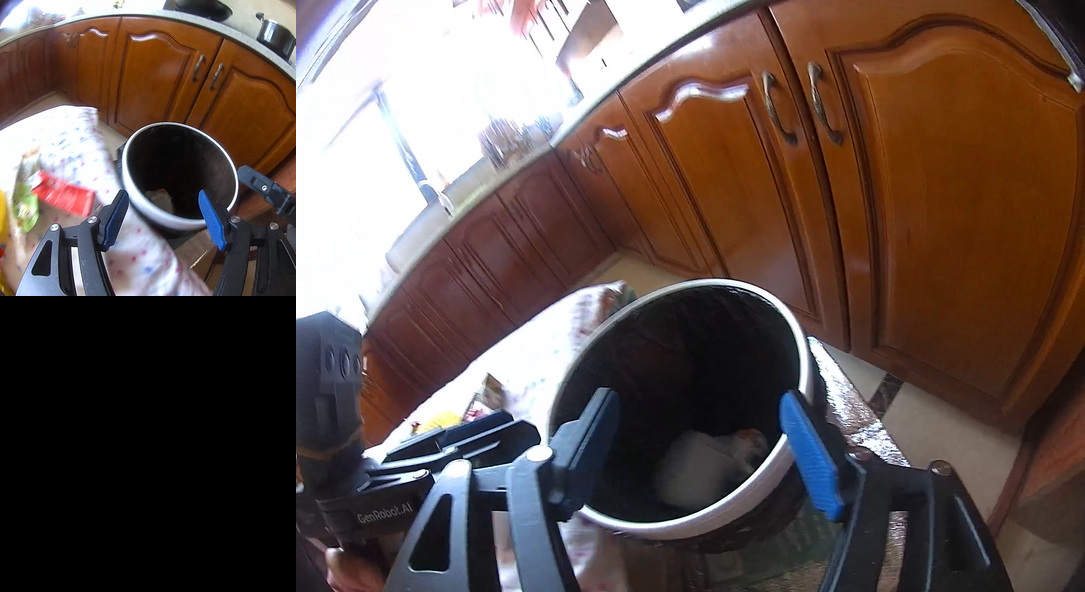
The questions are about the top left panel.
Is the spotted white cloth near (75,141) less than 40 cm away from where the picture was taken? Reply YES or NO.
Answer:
YES
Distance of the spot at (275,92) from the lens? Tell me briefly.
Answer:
Depth: 26 cm.
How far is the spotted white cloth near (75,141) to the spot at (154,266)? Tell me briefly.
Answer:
About 23 cm, straight-line.
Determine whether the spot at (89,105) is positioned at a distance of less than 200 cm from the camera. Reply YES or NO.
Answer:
YES
